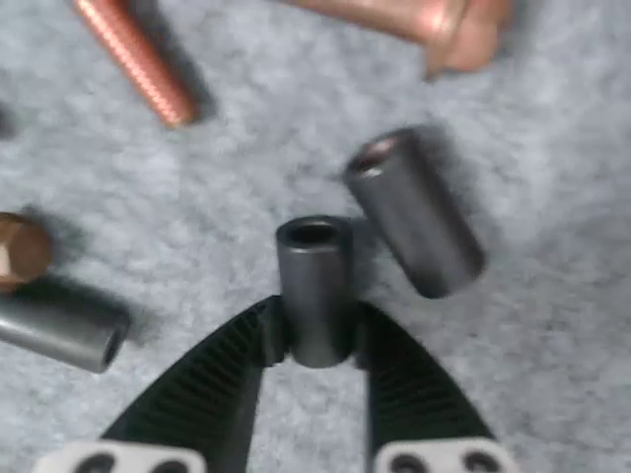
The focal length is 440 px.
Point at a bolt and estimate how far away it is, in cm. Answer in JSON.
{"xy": [25, 241], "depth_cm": 11.1}
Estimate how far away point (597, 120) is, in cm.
9.2
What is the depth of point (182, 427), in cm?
8.1
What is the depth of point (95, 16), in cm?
8.3
